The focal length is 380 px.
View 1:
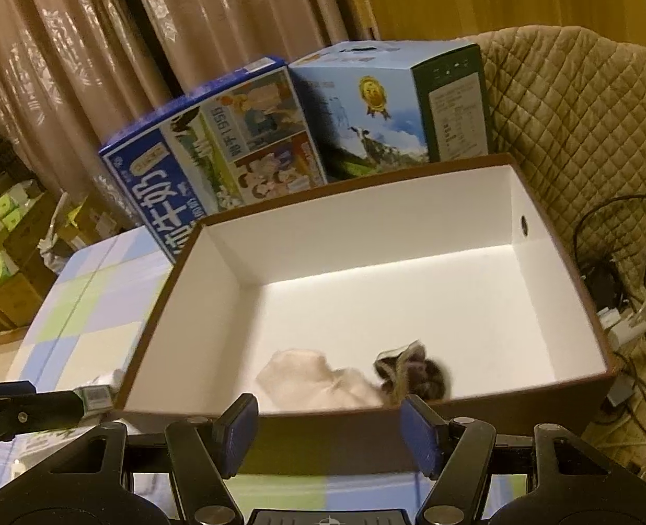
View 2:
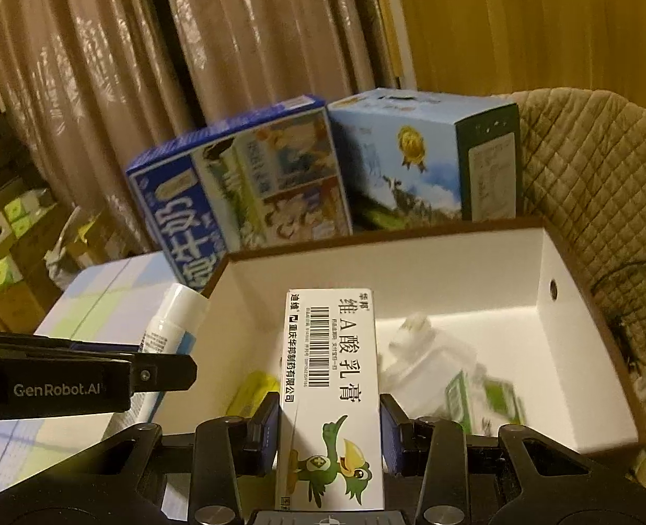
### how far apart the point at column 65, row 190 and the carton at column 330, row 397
about 2149 mm

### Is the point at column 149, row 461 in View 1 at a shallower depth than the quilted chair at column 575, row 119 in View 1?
yes

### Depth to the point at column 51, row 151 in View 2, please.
about 1638 mm

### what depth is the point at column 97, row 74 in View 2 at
about 1379 mm

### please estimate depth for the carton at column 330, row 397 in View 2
about 130 mm

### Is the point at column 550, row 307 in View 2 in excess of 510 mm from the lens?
no

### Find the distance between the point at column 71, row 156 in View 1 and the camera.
about 1599 mm

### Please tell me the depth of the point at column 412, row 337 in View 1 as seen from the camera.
about 372 mm

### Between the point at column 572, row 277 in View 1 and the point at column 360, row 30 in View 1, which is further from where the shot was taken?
the point at column 360, row 30 in View 1

